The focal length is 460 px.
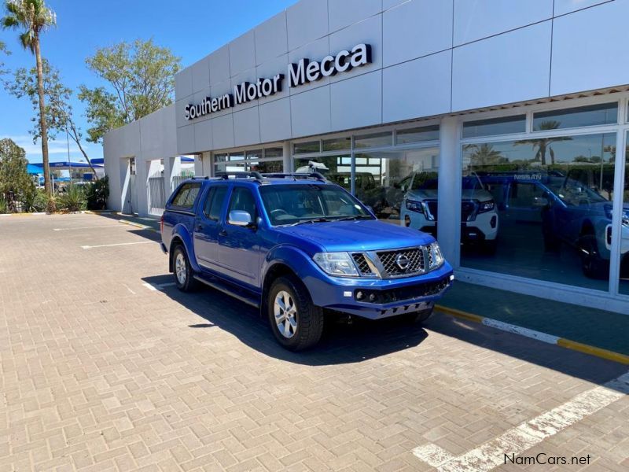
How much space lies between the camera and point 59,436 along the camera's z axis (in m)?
3.43

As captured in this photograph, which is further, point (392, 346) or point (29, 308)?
point (29, 308)

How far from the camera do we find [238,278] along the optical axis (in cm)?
609

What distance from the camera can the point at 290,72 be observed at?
1148cm

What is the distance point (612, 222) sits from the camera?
21.3 ft

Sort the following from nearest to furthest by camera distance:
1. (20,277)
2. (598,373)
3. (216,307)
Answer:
(598,373), (216,307), (20,277)

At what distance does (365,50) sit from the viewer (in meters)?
8.98

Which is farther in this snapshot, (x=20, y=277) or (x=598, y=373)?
(x=20, y=277)

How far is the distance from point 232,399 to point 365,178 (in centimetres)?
742

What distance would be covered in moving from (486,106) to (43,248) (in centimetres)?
1276

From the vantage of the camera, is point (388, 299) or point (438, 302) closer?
point (388, 299)

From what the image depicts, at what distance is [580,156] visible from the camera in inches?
268

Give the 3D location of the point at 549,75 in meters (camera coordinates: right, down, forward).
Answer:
(3.19, -2.18, 6.30)

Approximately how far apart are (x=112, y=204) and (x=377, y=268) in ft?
92.1

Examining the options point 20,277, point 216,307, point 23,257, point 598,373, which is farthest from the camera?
point 23,257

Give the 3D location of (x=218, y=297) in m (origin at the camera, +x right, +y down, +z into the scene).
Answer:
(-1.56, 1.00, 7.49)

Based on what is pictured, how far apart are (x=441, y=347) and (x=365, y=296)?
4.52ft

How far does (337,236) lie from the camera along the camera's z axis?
4926 mm

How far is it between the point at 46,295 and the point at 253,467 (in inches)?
250

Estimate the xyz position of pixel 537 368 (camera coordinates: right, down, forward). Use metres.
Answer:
(2.23, 1.33, 4.64)

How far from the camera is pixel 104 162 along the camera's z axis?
29609 mm

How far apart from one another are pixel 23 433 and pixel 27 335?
2674 mm

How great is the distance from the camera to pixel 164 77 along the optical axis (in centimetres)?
4122
